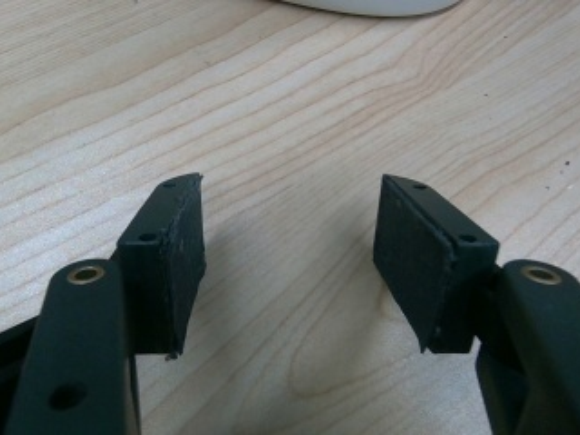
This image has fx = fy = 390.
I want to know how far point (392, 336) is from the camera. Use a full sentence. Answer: The distance from the camera to point (392, 336) is 10.2 cm.
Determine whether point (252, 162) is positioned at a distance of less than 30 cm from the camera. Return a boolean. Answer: true
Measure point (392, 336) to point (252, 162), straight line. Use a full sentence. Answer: Measured in 3D, the distance from point (392, 336) to point (252, 162) is 6.4 cm.
